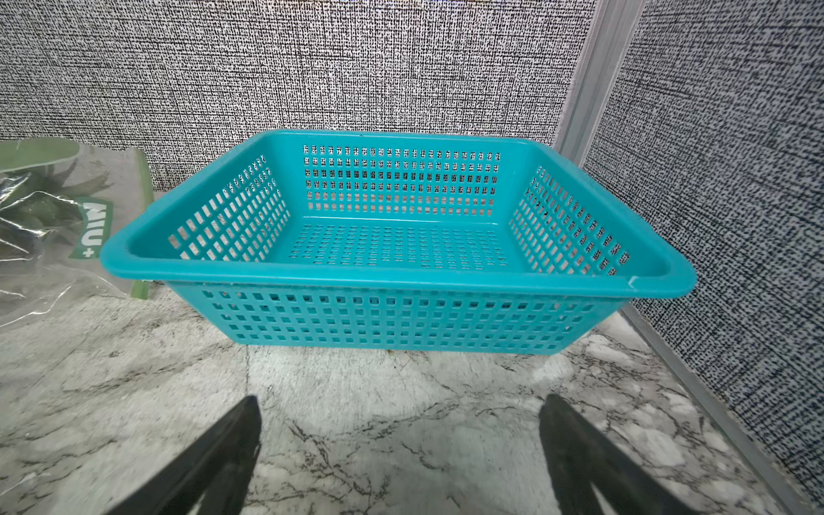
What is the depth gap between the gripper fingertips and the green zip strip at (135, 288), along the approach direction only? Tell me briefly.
Something like 0.165 m.

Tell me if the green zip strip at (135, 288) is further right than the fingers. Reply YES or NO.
NO.

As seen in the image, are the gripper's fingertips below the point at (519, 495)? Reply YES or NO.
NO.

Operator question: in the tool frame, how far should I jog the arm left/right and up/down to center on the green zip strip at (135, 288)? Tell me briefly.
It's 0.255 m left and 0.065 m down.

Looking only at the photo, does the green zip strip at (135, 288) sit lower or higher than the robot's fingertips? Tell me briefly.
The green zip strip at (135, 288) is higher in the photo.

